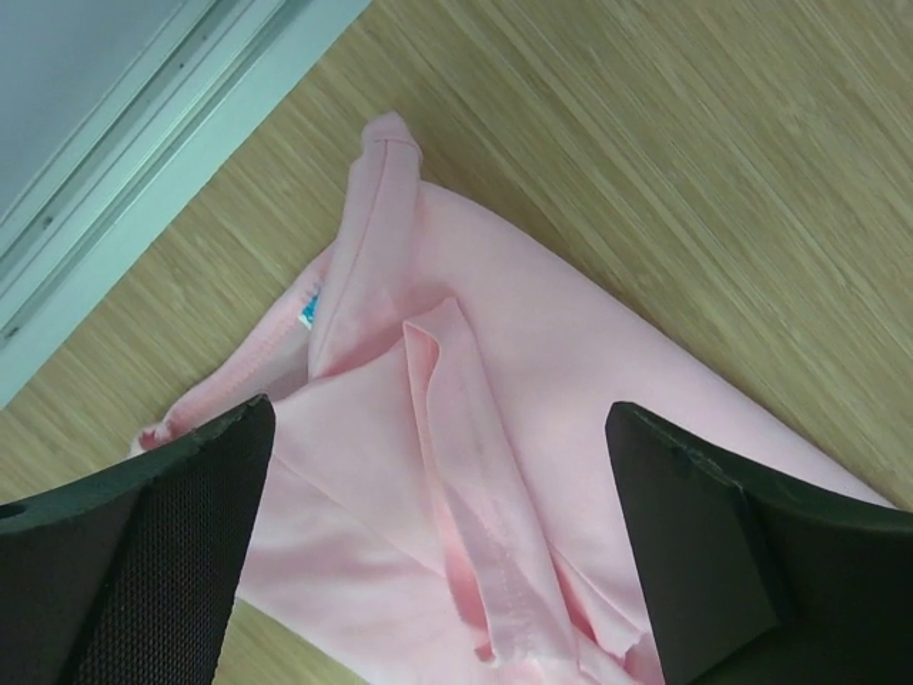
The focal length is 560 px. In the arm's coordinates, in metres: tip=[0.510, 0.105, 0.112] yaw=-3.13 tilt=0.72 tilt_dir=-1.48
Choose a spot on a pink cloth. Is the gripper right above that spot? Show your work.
Pink cloth: pixel (442, 541)
Spot straight below the gripper: (462, 352)
Gap right in the image ≈ -0.009 m
Gap up in the image ≈ -0.087 m
Image right, in the arm's axes = (cos(yaw), sin(yaw)) = (cos(-3.13), sin(-3.13)) = (-1.000, -0.012)
Image up, in the arm's axes = (-sin(yaw), cos(yaw)) = (0.012, -1.000)
Move = gap right * image right + gap up * image up = -0.009 * (-1.000, -0.012) + (-0.087) * (0.012, -1.000) = (0.008, 0.087) m
New position = tip + move = (0.510, 0.105) + (0.008, 0.087) = (0.518, 0.192) m
Length of the move = sqrt(0.008^2 + 0.087^2) = 0.087 m
Lined up (within 0.02 m)? 0.087 >= 0.02, so no
